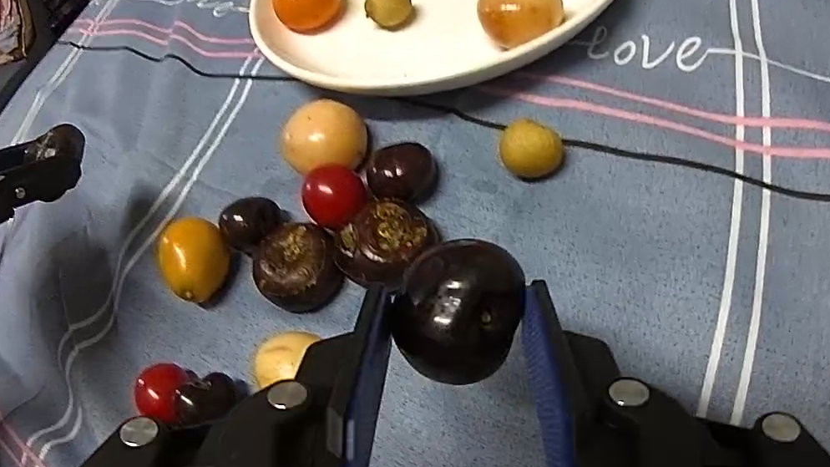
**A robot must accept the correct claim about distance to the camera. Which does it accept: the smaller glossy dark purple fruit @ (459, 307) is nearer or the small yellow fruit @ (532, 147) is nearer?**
the smaller glossy dark purple fruit is nearer

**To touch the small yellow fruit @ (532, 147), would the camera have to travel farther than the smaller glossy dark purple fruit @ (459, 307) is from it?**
yes

